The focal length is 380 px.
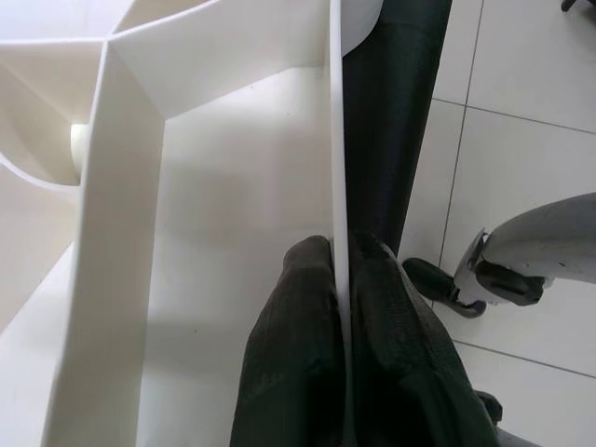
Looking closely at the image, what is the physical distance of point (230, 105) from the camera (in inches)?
6.19

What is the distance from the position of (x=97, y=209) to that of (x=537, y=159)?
0.959 meters

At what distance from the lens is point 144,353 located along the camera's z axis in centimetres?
12.8

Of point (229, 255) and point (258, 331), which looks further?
point (229, 255)

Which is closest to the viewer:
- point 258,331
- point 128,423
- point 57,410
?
point 258,331

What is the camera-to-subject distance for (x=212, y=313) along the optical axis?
128 mm

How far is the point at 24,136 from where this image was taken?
0.484 ft

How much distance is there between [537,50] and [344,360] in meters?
1.109

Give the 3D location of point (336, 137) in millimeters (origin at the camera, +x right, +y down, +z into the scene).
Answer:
(8, -18, 82)

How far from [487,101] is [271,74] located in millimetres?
882

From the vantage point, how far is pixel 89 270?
10.5 centimetres

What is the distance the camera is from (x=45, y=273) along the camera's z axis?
146 mm

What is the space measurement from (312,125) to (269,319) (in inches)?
3.98

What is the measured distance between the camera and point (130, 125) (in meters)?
0.138

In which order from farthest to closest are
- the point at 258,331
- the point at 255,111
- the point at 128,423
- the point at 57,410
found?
the point at 255,111
the point at 128,423
the point at 57,410
the point at 258,331

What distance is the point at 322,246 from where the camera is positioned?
0.275 ft

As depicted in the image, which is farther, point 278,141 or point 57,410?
point 278,141

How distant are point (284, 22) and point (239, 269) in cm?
8.9

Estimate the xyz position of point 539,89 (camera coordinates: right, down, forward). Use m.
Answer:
(0.563, -0.313, 0.889)

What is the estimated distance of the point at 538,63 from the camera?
2.966ft

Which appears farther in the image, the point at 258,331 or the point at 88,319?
the point at 88,319

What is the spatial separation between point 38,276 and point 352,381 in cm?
13.5

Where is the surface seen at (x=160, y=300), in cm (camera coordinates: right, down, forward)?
(-4.9, 2.7, 13.3)
